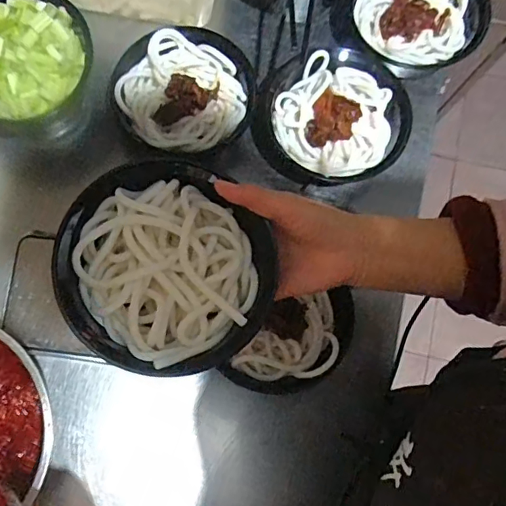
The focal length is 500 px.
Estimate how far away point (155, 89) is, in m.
0.577
